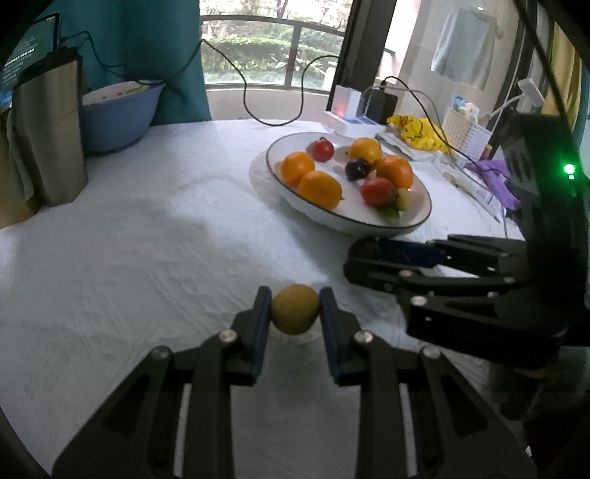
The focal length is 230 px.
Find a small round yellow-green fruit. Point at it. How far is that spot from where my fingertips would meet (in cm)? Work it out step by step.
Where the fingertips would meet: pixel (292, 296), depth ~ 13.1 cm
Small round yellow-green fruit: pixel (295, 310), depth ~ 10.3 cm
Ahead = object depth - fingertip depth = 10.3 - 13.1 = -2.8 cm
Right of the fingertips ~ 0.1 cm
Down from the fingertips ~ -0.1 cm
Straight-line distance = sqrt(ahead**2 + right**2 + down**2) = sqrt((-2.8)**2 + 0.1**2 + (-0.1)**2) = 2.8 cm
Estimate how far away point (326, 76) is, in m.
1.73
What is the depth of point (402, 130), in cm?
34.4
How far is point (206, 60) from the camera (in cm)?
123.3
